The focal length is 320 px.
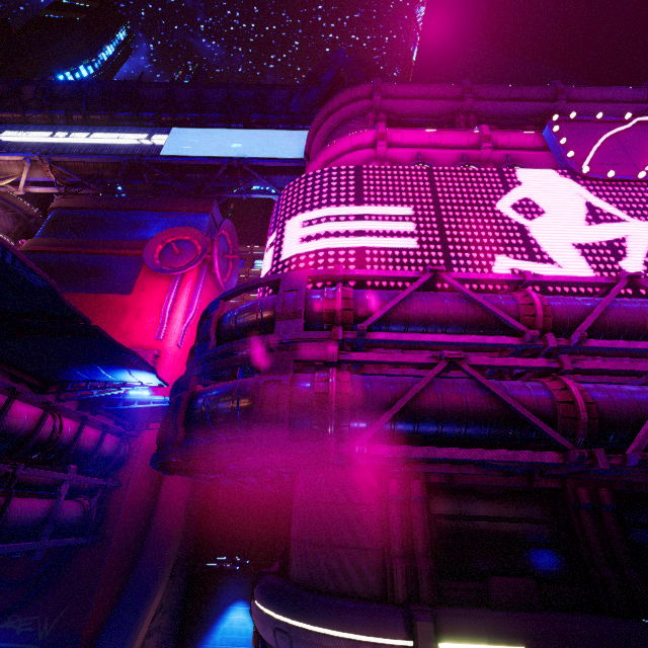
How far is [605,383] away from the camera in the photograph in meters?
9.48

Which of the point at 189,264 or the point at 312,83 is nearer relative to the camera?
the point at 189,264

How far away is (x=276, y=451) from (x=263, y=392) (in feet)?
4.08

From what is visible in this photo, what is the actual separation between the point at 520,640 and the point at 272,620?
554 centimetres

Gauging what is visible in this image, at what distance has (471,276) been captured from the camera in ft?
28.3

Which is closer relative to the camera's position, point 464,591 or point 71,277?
point 464,591

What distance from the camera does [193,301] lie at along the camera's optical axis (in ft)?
71.7

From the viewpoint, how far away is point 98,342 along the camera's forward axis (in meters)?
8.34

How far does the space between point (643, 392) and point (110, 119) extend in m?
37.3

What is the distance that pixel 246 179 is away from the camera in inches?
1078

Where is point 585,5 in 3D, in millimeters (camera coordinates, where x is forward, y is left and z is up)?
(31828, -25711, 31281)

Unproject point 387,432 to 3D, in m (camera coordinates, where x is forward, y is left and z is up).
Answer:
(6.80, -1.33, -2.29)

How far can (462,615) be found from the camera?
704 cm

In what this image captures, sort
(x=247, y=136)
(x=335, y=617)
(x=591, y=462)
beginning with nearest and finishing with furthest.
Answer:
(x=591, y=462), (x=335, y=617), (x=247, y=136)

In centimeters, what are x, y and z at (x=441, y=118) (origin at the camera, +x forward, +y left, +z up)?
(1844, -671, 1167)

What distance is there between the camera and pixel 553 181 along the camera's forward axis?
42.0ft

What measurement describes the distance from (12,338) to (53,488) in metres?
8.94

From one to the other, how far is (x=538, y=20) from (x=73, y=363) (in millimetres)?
52731

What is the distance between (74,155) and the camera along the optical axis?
26.3m

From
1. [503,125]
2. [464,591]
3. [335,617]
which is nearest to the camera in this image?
[335,617]

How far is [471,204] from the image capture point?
39.9 ft

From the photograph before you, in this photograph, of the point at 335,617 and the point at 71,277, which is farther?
the point at 71,277

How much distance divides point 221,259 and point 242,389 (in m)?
18.2
